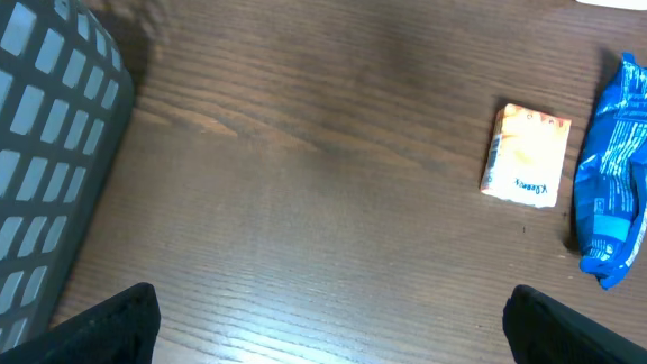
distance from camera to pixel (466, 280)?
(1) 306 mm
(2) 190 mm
1
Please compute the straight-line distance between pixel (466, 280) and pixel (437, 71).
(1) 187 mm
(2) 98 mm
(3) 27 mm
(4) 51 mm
1
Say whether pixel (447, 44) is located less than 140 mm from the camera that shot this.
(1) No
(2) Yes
1
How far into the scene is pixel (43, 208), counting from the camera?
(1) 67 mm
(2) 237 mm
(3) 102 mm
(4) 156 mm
2
